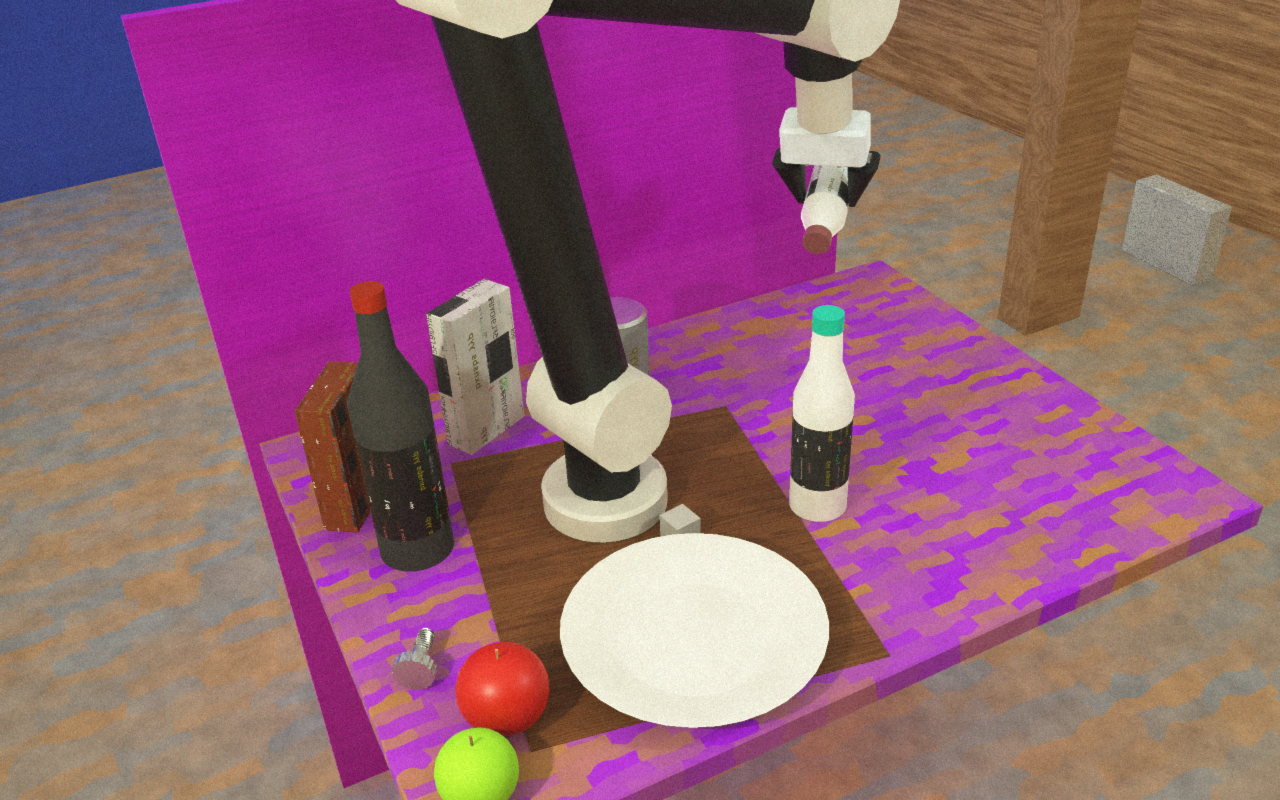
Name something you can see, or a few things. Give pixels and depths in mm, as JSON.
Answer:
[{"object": "box", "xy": [476, 365], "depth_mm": 1280}, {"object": "plate", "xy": [694, 630], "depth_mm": 1073}]

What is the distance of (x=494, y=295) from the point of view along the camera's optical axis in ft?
4.16

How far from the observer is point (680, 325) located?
154.5cm

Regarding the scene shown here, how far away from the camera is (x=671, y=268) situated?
1.67 meters

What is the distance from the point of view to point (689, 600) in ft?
3.63

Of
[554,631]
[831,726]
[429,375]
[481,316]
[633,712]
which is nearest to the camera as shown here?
[633,712]

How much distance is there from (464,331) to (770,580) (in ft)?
1.38

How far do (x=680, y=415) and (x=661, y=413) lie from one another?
220 mm

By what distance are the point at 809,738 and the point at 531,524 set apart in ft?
3.00

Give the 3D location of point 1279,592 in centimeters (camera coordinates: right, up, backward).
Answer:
(118.7, -35.7, -215.2)

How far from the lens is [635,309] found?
1363mm

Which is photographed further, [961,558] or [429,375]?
[429,375]

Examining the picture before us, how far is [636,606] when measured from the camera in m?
1.10

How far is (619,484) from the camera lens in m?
1.18

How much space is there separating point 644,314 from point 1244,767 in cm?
126.5

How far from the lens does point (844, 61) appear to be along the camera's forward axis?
1.11m

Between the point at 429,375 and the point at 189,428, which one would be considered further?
the point at 189,428

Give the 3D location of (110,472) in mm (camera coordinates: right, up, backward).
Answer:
(-1194, -164, -2615)
